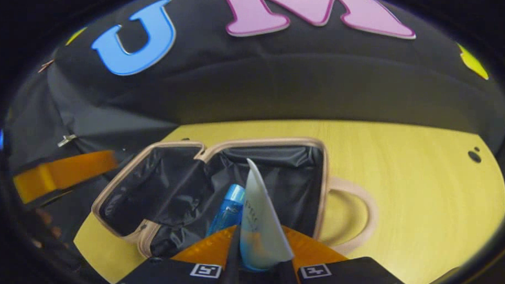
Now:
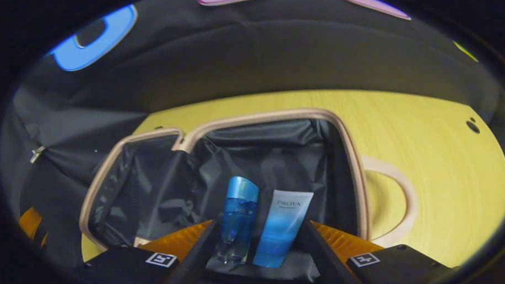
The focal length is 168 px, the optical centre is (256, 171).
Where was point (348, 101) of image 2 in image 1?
[351, 131]
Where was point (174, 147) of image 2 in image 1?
[195, 156]
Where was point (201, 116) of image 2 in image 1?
[222, 135]
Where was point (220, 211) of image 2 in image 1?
[217, 208]
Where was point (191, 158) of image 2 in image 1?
[206, 167]
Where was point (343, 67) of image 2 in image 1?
[347, 100]
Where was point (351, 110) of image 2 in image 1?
[351, 140]
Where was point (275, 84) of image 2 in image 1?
[289, 114]
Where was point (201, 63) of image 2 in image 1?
[228, 88]
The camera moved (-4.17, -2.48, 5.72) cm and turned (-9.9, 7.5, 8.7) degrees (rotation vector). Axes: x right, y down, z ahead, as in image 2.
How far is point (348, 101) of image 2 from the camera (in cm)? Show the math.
In image 1: (351, 131)
Lens distortion: too large to triangulate
Estimated depth ≈ 28.6 cm
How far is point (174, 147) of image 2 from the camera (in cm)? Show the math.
In image 1: (195, 156)
Lens distortion: too large to triangulate
Estimated depth ≈ 22.9 cm
